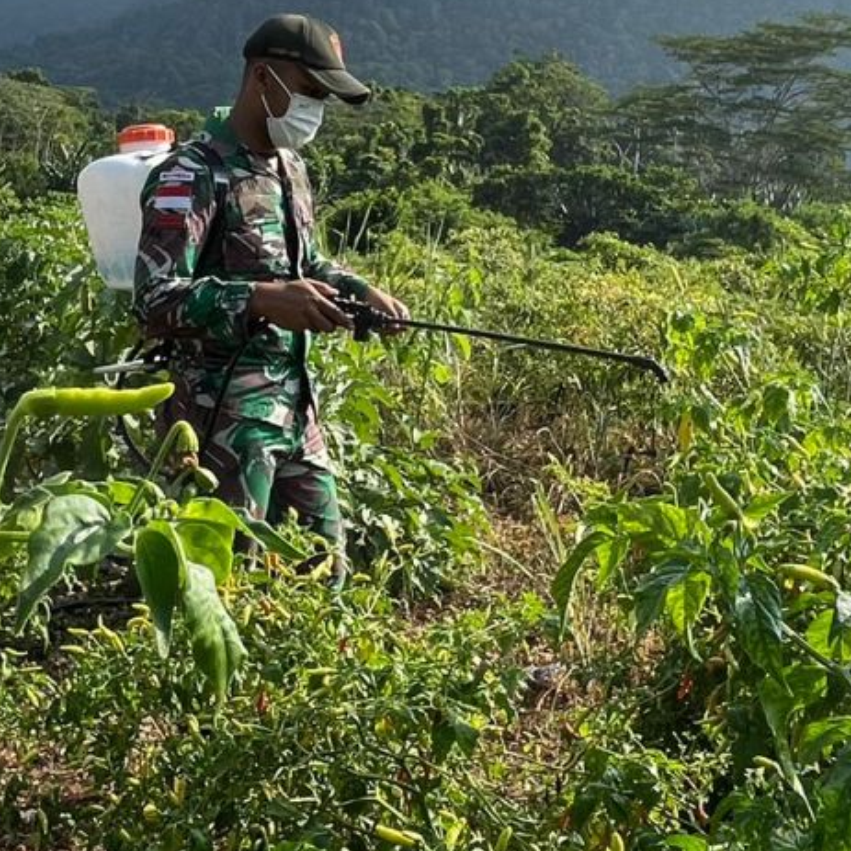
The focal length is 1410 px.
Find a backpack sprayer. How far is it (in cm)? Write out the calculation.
Pixel: (124, 236)
Opposite edges: (79, 204), (666, 381)
Size in the image = sqrt((666 - 79)**2 + (381 - 204)**2) = 613 px
True size ~ 139.6 cm
Distance from the camera = focal length * true size / size in the image = 1410 * 139.6 / 613 = 321.1 cm
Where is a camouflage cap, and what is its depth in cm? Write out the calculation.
Pixel: (307, 52)
Opposite edges: (258, 26), (368, 89)
Size in the image = sqrt((368 - 258)**2 + (89 - 26)**2) = 127 px
True size ~ 24.3 cm
Distance from the camera = focal length * true size / size in the image = 1410 * 24.3 / 127 = 269.8 cm
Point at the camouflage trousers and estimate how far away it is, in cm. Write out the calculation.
Pixel: (269, 469)
Opposite edges: (170, 403), (344, 526)
Size in the image = sqrt((344 - 170)**2 + (526 - 403)**2) = 213 px
True size ~ 39.8 cm
Distance from the camera = focal length * true size / size in the image = 1410 * 39.8 / 213 = 263.5 cm
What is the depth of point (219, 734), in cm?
172.7
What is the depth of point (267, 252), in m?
2.69
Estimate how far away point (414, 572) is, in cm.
310.0
